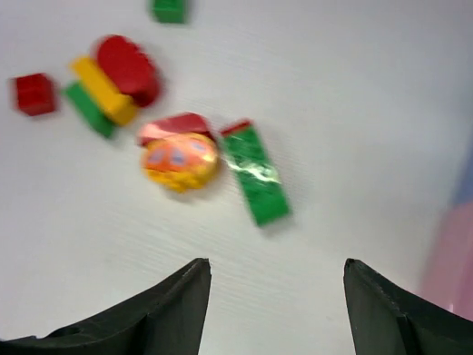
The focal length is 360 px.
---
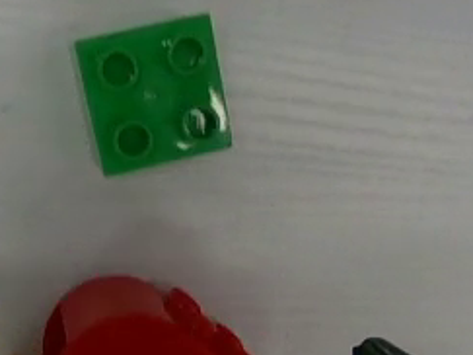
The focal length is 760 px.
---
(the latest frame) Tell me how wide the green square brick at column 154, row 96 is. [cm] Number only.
3.1
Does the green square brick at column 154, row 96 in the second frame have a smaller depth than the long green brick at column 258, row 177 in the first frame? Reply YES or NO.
YES.
